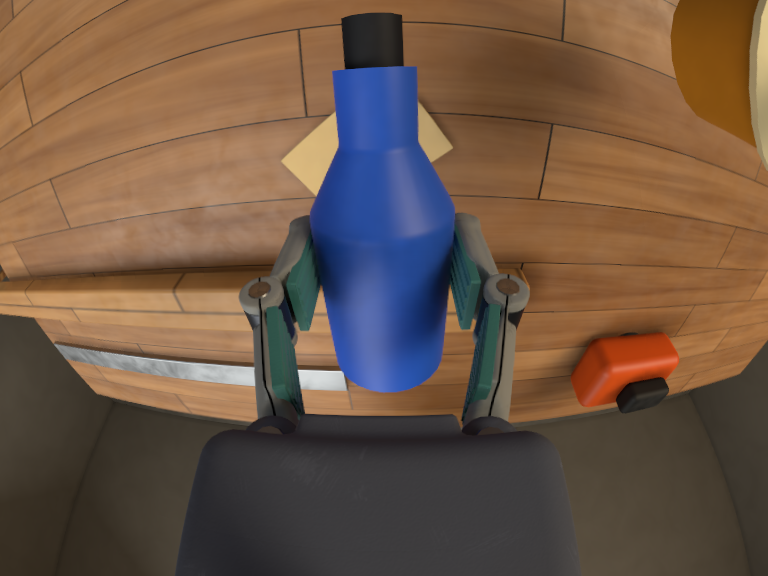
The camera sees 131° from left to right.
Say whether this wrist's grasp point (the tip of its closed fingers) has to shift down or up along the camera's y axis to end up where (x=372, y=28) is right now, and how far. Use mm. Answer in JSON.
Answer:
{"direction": "up", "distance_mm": 63}

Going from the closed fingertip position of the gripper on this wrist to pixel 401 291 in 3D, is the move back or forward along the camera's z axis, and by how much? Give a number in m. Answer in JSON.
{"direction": "back", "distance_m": 0.019}

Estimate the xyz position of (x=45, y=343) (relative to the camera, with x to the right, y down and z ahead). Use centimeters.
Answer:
(-275.6, 45.2, 170.1)

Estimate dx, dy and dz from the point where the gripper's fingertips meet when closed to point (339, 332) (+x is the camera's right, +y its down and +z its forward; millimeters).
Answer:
(-19, 33, 4)

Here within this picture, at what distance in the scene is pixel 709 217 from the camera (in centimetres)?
29.6

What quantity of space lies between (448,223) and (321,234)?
44 mm

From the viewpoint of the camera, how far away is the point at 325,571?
0.04 metres

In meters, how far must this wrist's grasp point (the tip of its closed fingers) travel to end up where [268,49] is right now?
0.22

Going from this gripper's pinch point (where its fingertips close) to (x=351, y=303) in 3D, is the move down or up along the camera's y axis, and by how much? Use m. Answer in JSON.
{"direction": "down", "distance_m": 0.019}

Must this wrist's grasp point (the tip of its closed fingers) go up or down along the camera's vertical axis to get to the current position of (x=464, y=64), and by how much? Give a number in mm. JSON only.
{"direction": "up", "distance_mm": 170}

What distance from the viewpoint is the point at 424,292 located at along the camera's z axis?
121 millimetres

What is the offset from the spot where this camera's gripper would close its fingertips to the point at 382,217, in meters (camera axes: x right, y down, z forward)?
(-0.001, -0.008, -0.033)

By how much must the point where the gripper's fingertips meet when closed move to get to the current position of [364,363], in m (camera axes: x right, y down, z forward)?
(-0.009, 0.046, 0.006)

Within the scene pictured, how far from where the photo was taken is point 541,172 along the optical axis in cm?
28.8

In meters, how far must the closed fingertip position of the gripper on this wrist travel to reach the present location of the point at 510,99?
0.21

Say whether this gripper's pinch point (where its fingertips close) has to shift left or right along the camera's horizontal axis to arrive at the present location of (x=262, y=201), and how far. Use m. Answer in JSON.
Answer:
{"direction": "left", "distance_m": 0.122}

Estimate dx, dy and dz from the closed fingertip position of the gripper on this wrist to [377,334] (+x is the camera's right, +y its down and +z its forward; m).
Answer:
(-0.003, 0.032, -0.007)

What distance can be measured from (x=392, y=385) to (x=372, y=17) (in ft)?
0.47

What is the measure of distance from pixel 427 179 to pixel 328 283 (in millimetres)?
53

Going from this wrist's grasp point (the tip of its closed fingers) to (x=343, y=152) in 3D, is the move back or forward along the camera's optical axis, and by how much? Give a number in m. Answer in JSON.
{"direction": "back", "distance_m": 0.031}
